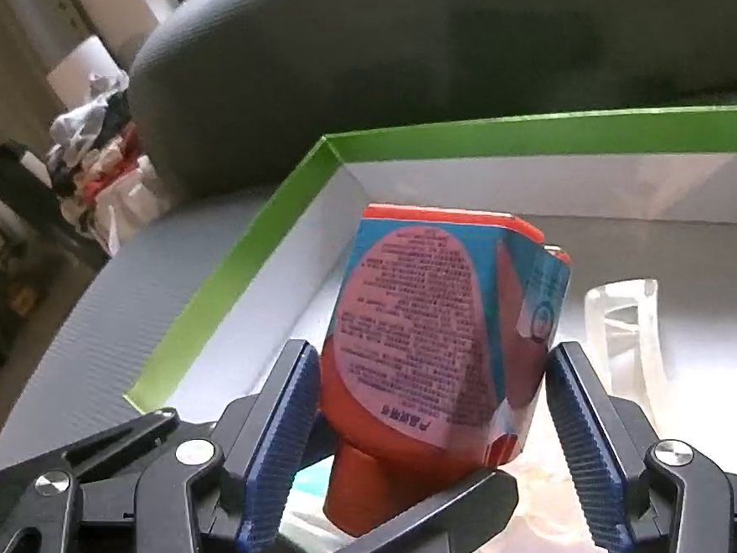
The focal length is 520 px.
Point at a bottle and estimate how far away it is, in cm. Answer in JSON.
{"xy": [448, 304], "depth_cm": 10.8}
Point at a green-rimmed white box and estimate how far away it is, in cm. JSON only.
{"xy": [690, 202], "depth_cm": 22.6}
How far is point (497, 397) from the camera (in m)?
0.103
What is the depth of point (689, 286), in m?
0.212
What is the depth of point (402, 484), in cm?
10.4
